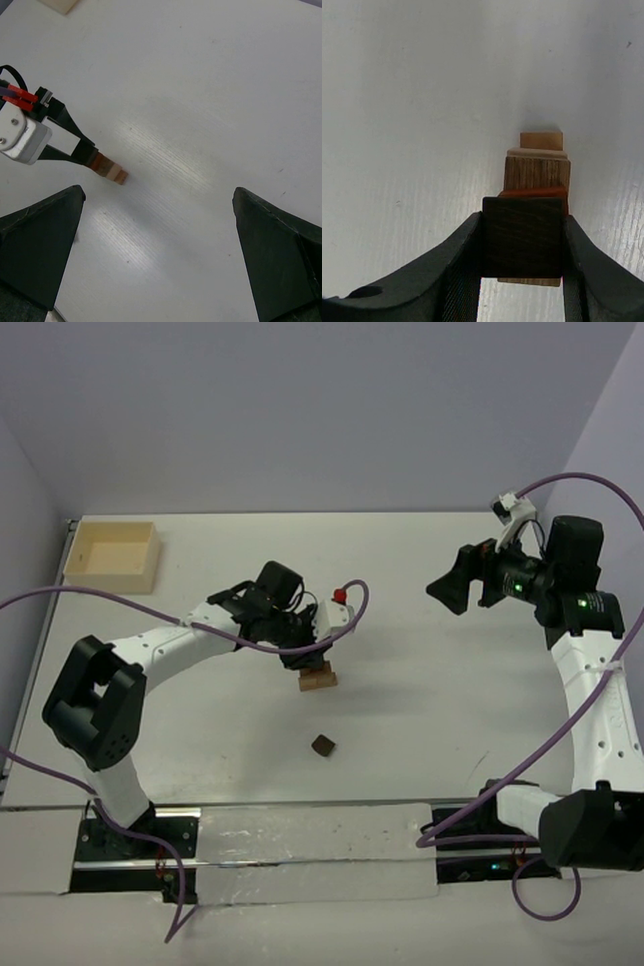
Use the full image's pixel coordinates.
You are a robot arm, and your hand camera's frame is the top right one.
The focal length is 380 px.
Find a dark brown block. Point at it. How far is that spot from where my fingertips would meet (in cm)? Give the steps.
Where the fingertips would meet: at (523, 221), depth ≈ 14.9 cm
Dark brown block: at (522, 245), depth ≈ 13.8 cm
Forward = object depth - fingertip depth = 13.8 - 14.9 = -1.1 cm
Right of the fingertips ≈ 0.0 cm
Down from the fingertips ≈ 0.7 cm
Distance = √(forward² + right² + down²) = √((-1.1)² + 0.0² + 0.7²) = 1.3 cm
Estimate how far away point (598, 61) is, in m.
0.220
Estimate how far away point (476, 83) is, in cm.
22.4
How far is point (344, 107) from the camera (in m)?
0.227
